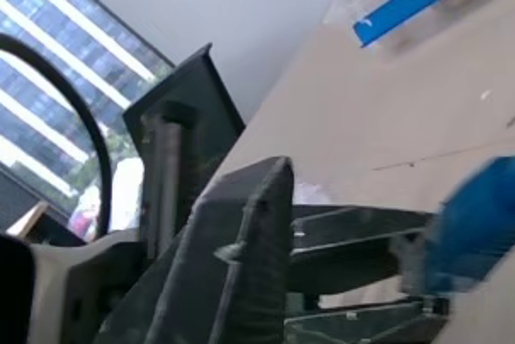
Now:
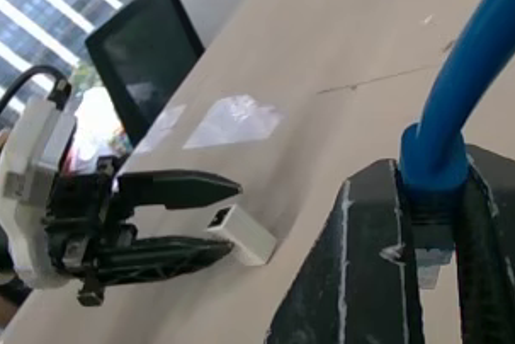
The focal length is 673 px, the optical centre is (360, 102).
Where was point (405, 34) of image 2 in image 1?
[462, 110]
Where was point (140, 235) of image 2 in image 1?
hidden
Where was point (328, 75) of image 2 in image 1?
[383, 151]
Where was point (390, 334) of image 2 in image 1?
on the gripper
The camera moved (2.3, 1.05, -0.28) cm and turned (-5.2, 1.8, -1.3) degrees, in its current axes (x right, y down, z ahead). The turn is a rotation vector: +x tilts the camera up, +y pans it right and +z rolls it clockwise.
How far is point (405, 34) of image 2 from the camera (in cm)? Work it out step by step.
Same point in image 1: (462, 110)
Lens distortion: small
Without the rotation = (462, 110) rotated by (5.2, -1.8, 1.3) degrees = (441, 51)
Parallax in x = 441 - 405 = 36 px
Pixels from centre = 441 - 360 = 81 px
Depth = (focal length × move right - pixels from centre × move ahead) / parallax = (673 × 2.3 - 81 × (-0.28)) / 36 = (1547.9 - (-22.68)) / 36 = 1570.58 / 36 = 43.6 cm
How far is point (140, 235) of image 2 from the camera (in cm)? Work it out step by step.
Same point in image 1: hidden, so can't triangulate
Depth ≈ 50.3 cm
